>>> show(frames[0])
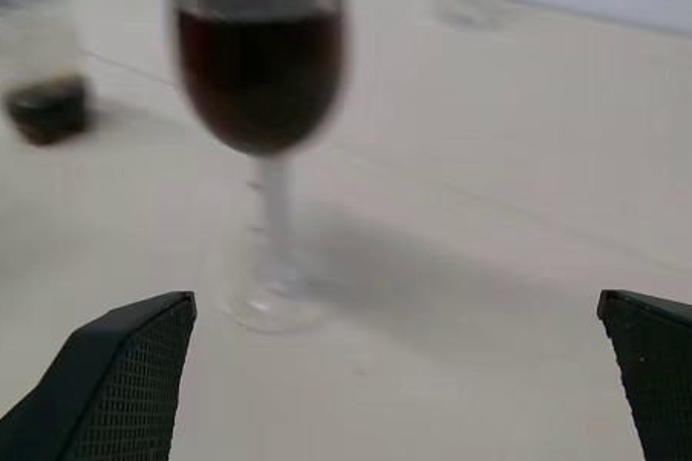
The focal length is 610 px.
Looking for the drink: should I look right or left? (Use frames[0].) left
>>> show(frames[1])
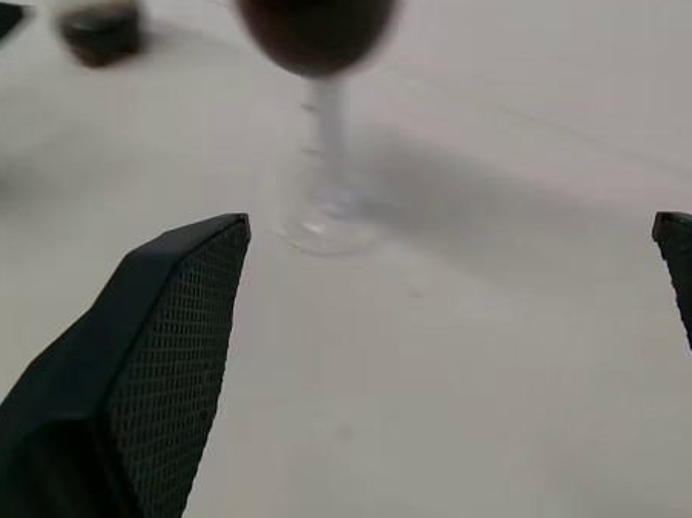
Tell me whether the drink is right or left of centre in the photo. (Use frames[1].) left
